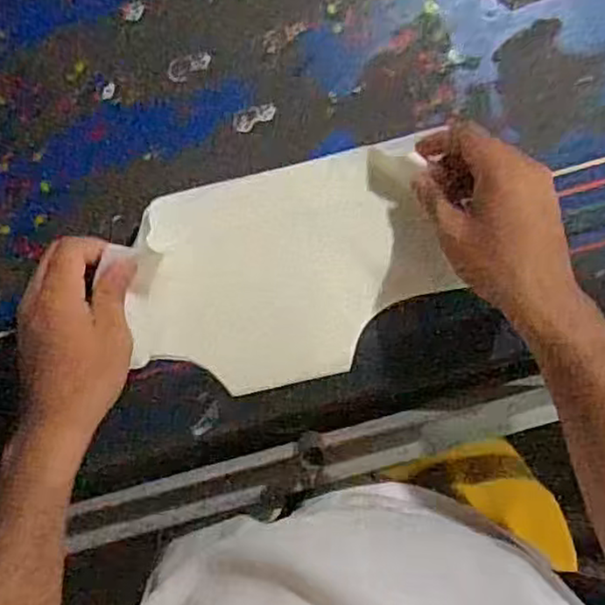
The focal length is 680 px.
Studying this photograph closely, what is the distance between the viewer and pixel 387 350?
558 millimetres

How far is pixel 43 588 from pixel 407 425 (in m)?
0.29

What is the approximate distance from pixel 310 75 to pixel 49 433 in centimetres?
33.1

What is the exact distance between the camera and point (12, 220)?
534 mm

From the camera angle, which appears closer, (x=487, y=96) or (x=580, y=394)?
(x=580, y=394)

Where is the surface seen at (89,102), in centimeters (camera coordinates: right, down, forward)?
(-16.7, -15.6, 53.6)

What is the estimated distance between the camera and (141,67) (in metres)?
0.54

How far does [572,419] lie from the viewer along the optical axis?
1.428 ft

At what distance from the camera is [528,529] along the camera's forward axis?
23.59 inches

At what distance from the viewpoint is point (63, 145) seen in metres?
0.54

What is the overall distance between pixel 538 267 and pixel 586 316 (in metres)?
0.04

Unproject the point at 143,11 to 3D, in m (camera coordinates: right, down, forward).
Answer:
(-0.123, -0.223, 0.536)

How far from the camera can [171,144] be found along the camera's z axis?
0.54m

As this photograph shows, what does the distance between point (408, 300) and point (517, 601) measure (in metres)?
0.26

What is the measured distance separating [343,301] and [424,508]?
0.19m

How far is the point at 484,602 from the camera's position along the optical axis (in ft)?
1.08

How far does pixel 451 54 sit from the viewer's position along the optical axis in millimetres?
548

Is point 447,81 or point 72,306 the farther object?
point 447,81

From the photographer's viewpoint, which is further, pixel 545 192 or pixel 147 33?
pixel 147 33

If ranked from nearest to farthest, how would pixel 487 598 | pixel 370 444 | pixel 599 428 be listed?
1. pixel 487 598
2. pixel 599 428
3. pixel 370 444

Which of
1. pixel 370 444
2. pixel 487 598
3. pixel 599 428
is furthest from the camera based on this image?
pixel 370 444

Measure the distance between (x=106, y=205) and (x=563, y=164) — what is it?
36.0 centimetres

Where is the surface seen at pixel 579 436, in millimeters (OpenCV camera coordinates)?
(172, 84, 432)
